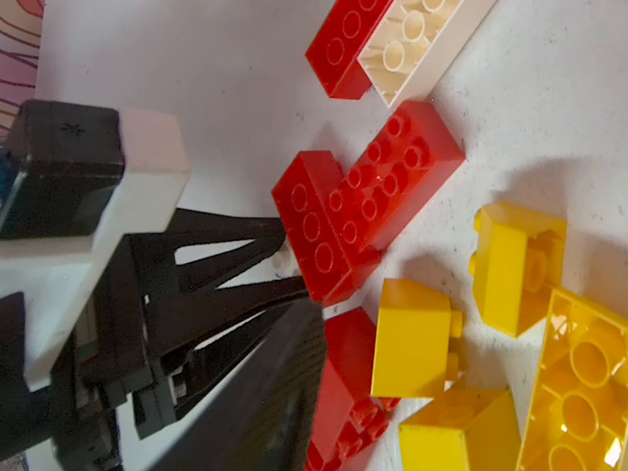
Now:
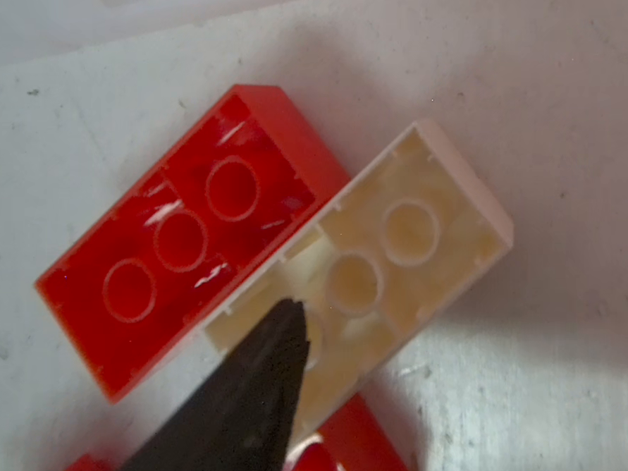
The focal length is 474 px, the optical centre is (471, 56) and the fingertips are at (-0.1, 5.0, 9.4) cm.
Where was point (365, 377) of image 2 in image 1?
[432, 90]
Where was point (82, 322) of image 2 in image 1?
[319, 67]
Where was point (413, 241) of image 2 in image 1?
[435, 0]
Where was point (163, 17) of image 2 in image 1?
out of view
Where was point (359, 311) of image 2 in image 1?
[415, 38]
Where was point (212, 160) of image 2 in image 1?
out of view
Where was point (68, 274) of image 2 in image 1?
[315, 48]
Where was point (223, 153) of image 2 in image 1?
out of view
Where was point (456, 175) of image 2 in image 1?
out of view
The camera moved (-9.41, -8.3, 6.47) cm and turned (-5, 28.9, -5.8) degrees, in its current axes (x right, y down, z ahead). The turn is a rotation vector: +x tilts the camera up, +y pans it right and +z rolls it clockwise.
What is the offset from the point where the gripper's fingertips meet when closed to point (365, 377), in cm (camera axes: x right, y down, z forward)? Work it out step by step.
Match in image 1: (432, 90)
Lens distortion: small
Corrected for the turn = (432, 90) rotated by (5, -28.9, 5.8) degrees = (155, 31)
Parallax in y = 31 - 377 = -346 px
Pixels from centre = 31 - 56 = -25 px
Depth = (focal length × move down - pixels from centre × move ahead) / parallax = (474 × (-8.3) - (-25) × 6.47) / (-346) = (-3934.2 - (-161.75)) / (-346) = -3772.45 / (-346) = 10.9 cm
Right of the camera ≈ -2.4 cm
Down from the camera ≈ 6.9 cm
Offset = (right, down, depth) - fingertips = (-2.4, 6.9, 10.9) - (-0.1, 5.0, 9.4) = (-2.3, 1.9, 1.5) cm
Between the fingers? no
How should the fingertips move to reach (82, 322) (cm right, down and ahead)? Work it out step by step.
Match in image 1: (319, 67)
Lens distortion: small
Corrected for the turn = (319, 67) rotated by (5, -28.9, 5.8) degrees = (-31, -16)
Parallax in y = -16 - 322 = -338 px
Pixels from centre = -16 - 56 = -72 px
Depth = (focal length × move down - pixels from centre × move ahead) / parallax = (474 × (-8.3) - (-72) × 6.47) / (-338) = (-3934.2 - (-465.84)) / (-338) = -3468.36 / (-338) = 10.3 cm
Right of the camera ≈ -8.5 cm
Down from the camera ≈ 5.5 cm
Offset = (right, down, depth) - fingertips = (-8.5, 5.5, 10.3) - (-0.1, 5.0, 9.4) = (-8.4, 0.5, 0.9) cm
Between the fingers? no
